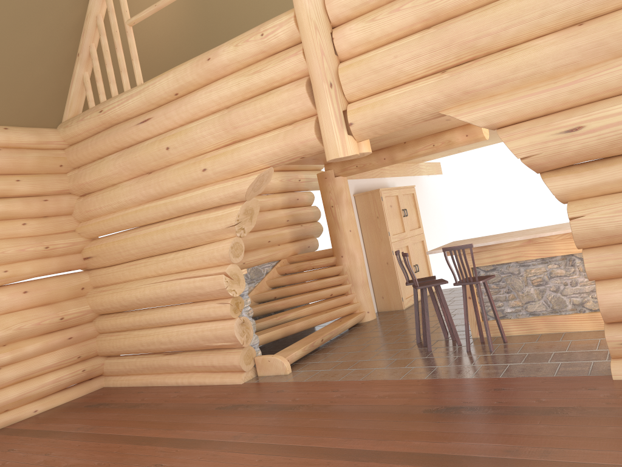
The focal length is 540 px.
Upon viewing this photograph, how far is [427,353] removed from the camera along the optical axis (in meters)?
6.96

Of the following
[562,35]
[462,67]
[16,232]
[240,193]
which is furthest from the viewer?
[16,232]

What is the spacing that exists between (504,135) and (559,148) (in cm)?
51

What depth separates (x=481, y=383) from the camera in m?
5.42

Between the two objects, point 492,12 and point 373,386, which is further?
point 373,386

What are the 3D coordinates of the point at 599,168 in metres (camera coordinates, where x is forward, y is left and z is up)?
(4.87, -2.61, 0.59)

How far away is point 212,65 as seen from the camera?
7068mm

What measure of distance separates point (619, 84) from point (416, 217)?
7.29 m

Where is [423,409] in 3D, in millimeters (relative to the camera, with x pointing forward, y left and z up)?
(5034, -1047, -1643)

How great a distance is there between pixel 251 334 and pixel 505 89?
14.9 feet

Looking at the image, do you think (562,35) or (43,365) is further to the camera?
(43,365)

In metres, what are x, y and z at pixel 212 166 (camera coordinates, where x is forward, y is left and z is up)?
(7.22, 1.32, 0.89)

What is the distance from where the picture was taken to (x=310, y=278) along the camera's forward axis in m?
10.2

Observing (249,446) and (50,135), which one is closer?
(249,446)

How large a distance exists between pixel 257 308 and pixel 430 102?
5.05m

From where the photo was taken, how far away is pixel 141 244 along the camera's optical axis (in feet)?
26.9

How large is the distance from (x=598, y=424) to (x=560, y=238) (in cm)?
297

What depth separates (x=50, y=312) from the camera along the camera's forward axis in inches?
330

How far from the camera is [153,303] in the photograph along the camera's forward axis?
814 cm

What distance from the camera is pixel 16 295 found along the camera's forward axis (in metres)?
8.07

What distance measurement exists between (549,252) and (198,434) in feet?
15.2

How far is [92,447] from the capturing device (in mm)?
5900

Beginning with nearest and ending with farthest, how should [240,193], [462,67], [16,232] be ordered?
[462,67] < [240,193] < [16,232]
